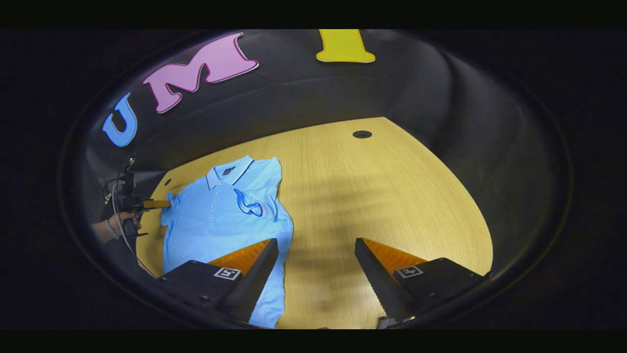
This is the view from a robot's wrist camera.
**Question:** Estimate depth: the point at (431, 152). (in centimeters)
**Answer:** I'd say 31.5 centimeters.

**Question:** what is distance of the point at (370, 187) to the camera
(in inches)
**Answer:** Estimated at 11.1 inches.

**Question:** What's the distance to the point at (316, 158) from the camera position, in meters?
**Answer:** It's roughly 0.370 meters from the lens.

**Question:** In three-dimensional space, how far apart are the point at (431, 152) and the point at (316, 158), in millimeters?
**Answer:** I'd say 351 millimeters.

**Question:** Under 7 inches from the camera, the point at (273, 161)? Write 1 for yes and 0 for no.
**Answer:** 0

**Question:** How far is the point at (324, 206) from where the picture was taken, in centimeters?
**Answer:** The camera is 27.3 centimeters from the point at (324, 206).

